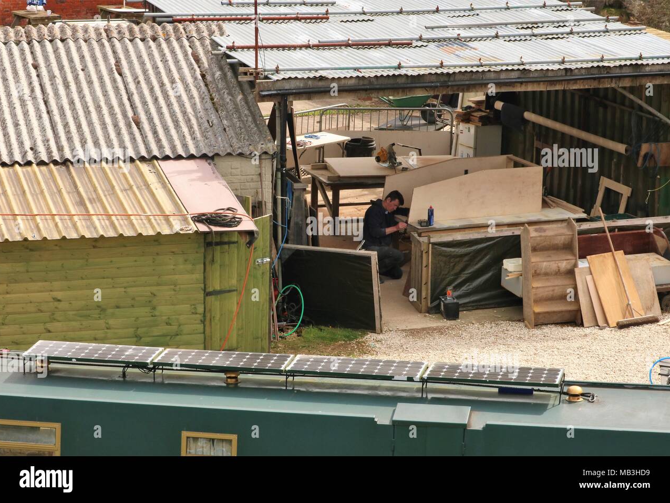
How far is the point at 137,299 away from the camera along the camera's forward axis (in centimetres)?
1134

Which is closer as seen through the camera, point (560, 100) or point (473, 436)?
point (473, 436)

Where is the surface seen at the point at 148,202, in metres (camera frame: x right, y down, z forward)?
(-2.52, -0.66, 11.59)

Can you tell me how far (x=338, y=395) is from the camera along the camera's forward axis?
7543 mm

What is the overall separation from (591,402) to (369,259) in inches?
251

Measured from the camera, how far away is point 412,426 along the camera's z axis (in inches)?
273

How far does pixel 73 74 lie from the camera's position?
45.3 ft

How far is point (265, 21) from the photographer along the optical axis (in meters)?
16.0

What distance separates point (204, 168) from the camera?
12601mm

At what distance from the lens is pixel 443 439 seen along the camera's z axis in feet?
22.7

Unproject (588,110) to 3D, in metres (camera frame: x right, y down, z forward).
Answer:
(5.03, -2.80, 17.02)

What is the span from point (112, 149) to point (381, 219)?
494 cm

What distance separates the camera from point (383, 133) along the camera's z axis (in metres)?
21.9

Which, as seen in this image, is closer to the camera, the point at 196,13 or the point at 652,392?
the point at 652,392

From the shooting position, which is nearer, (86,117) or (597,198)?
(86,117)

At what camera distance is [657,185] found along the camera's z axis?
1531 centimetres

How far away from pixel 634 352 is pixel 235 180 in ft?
20.9

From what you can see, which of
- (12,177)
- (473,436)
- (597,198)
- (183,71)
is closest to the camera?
(473,436)

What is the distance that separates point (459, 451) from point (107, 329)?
5.95 meters

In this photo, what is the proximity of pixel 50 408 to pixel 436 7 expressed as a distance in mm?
12737

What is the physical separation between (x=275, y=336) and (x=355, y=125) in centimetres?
1565

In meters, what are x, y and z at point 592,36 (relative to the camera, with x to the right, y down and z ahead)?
(4.80, -4.00, 15.99)

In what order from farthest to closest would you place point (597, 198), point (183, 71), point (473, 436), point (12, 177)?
point (597, 198) → point (183, 71) → point (12, 177) → point (473, 436)
